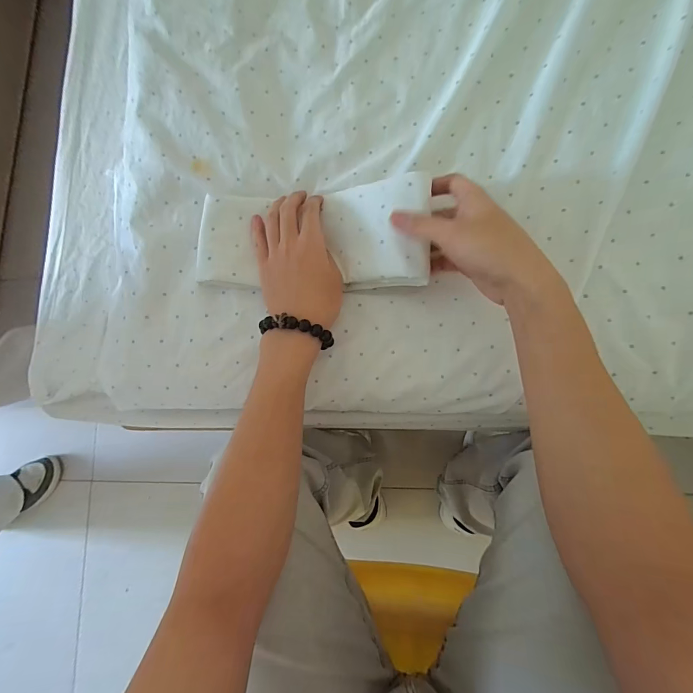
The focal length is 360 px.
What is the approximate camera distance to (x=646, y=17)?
0.375 meters

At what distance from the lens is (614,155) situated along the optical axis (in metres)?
0.363

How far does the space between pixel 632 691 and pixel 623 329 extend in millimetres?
284

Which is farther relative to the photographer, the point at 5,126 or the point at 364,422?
the point at 5,126

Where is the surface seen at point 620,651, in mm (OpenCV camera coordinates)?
(185, 206, 241)

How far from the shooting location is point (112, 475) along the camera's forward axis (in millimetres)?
1067

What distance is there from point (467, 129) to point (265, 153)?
0.231 m

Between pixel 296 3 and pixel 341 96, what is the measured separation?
0.467 feet

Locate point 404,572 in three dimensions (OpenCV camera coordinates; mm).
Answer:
(80, 314, 496)

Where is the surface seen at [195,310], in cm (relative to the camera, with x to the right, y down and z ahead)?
(-17.1, -4.1, 40.5)

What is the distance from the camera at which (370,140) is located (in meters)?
0.409

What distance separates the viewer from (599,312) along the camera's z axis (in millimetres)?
356

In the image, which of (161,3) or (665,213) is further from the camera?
(161,3)

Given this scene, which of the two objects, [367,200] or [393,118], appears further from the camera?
[393,118]

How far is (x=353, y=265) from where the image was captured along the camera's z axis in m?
0.375

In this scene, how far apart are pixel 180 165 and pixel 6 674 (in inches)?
72.15

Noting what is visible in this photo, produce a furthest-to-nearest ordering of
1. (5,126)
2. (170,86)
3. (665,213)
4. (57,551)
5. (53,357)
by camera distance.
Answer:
1. (57,551)
2. (5,126)
3. (53,357)
4. (170,86)
5. (665,213)

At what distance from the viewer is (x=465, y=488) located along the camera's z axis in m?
0.694

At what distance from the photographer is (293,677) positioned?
0.354 meters

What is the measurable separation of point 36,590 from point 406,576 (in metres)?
1.543

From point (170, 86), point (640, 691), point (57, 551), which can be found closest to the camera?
point (640, 691)

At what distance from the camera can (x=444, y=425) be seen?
43.7 cm

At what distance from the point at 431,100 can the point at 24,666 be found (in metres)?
2.051
